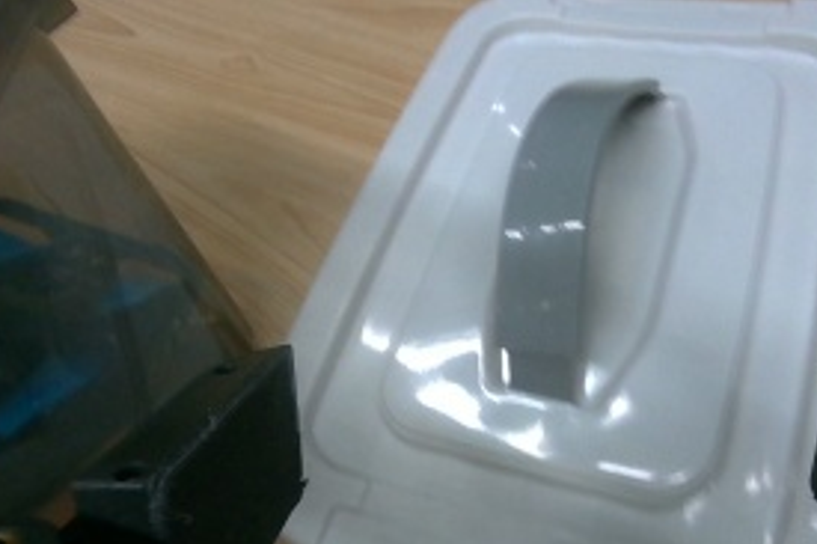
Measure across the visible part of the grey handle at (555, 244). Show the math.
Real span ≈ 9.1 cm
Edges: (519, 387), (597, 85)
Span in the image = √((597 − 519)² + (387 − 85)²) = 312 px
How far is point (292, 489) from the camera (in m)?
0.09
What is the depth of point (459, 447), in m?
0.18
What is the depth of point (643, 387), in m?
0.18
